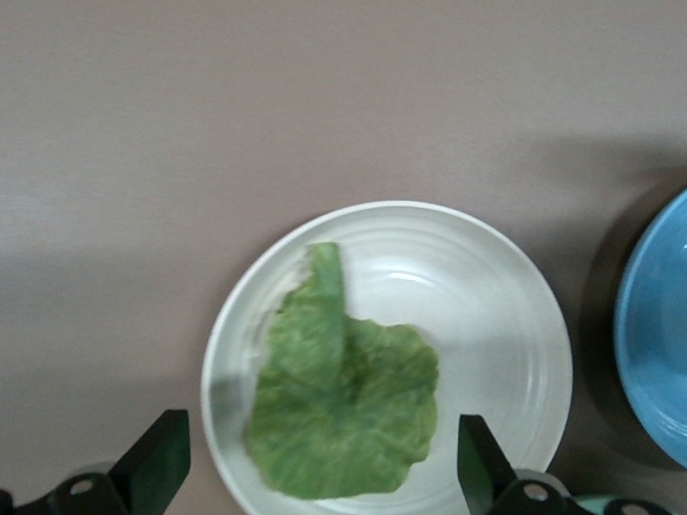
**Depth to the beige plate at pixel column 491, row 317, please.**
about 10.2in

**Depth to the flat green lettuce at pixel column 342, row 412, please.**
about 9.7in

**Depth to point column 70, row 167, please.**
about 9.4in

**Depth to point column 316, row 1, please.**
about 9.7in

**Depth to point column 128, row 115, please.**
about 9.4in

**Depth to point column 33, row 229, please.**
about 9.4in

